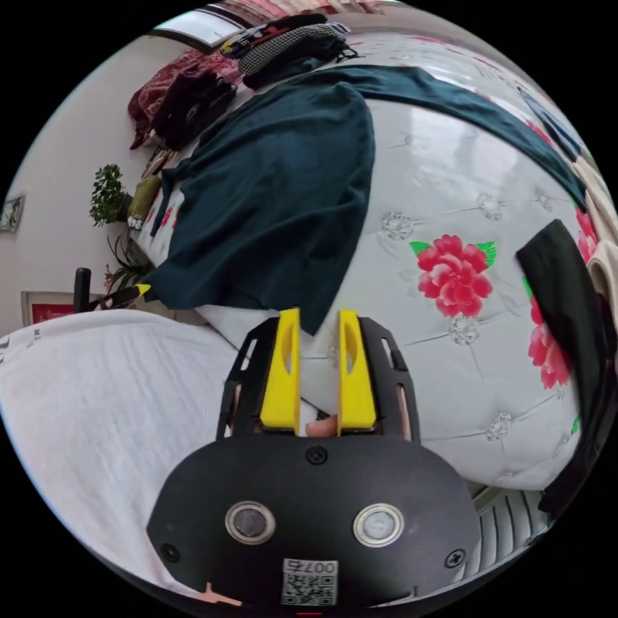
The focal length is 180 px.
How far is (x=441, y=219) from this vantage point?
0.611ft

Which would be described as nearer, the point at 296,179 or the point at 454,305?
the point at 454,305

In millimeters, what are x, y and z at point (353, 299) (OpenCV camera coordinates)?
(63, -22, 239)

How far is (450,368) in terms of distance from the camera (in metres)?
0.182

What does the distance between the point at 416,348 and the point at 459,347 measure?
6.0cm

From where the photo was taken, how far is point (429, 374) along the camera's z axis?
193 mm

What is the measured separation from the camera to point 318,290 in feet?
0.838

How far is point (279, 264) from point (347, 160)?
0.718ft

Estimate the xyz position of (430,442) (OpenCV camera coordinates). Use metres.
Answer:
(0.175, 0.179, 0.182)

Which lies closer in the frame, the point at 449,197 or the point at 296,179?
the point at 449,197

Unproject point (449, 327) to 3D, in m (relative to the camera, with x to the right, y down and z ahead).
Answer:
(0.179, 0.016, 0.186)

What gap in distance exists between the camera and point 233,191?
13.34 inches

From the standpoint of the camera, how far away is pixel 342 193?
243 millimetres

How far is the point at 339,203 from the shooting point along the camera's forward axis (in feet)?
0.805

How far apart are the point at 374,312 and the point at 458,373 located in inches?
5.51

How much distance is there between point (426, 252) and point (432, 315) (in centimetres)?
8.4

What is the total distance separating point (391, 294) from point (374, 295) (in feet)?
0.070

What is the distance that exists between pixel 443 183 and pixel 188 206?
0.625 metres

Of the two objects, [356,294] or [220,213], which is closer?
[356,294]

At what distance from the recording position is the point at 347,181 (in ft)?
0.783

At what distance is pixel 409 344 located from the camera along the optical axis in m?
0.206
